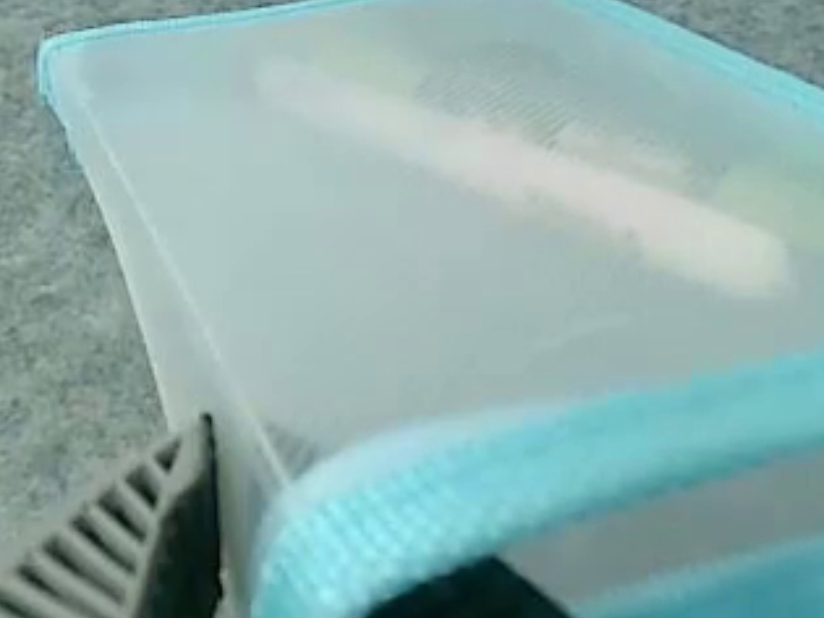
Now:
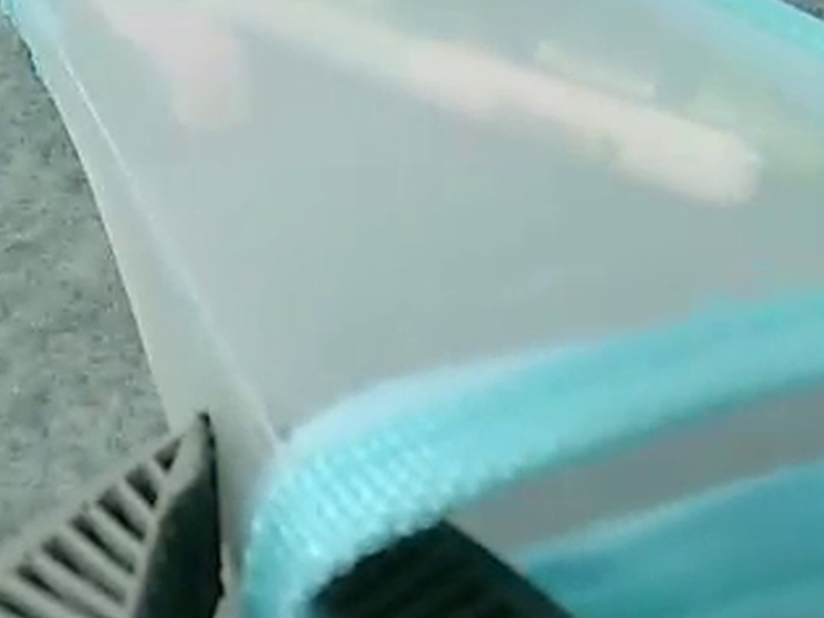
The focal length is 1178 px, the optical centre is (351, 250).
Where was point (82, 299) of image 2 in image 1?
[103, 353]
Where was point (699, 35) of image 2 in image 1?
[710, 122]
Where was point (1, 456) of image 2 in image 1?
[19, 505]
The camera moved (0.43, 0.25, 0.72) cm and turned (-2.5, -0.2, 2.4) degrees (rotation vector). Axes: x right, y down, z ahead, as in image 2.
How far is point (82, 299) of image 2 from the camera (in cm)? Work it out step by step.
Same point in image 1: (103, 353)
Lens distortion: small
Without the rotation = (103, 353) rotated by (2.5, 0.2, -2.4) degrees = (111, 311)
Shift in x = 111 − 82 = 29 px
Pixels from centre = 111 − 351 = -240 px
Depth = (focal length × move right − pixels from centre × move ahead) ÷ shift = (1178 × 0.43 − (-240) × 0.72) ÷ 29 = (506.54 − (-172.8)) ÷ 29 = 679.34 ÷ 29 = 23.4 cm
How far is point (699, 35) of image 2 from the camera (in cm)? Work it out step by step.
Same point in image 1: (710, 122)
Lens distortion: small
Without the rotation = (710, 122) rotated by (2.5, 0.2, -2.4) degrees = (710, 54)
Shift in y = 54 − 35 = 19 px
Pixels from centre = 54 − 250 = -196 px
Depth = (focal length × move down − pixels from centre × move ahead) ÷ shift = (1178 × 0.25 − (-196) × 0.72) ÷ 19 = (294.5 − (-141.12)) ÷ 19 = 435.62 ÷ 19 = 22.9 cm
